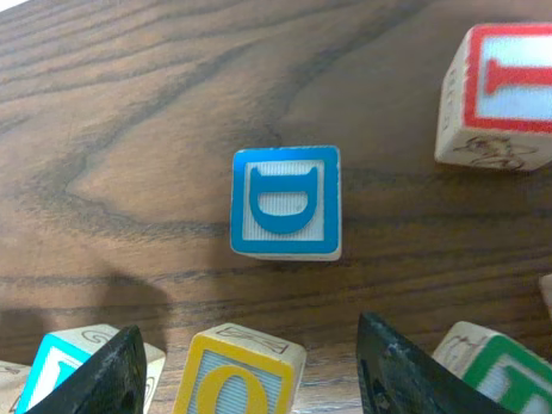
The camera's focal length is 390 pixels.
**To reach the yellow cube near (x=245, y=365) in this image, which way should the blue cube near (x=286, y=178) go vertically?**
down

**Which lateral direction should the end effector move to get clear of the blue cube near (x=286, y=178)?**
left

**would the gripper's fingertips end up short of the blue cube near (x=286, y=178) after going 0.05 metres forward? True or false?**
false

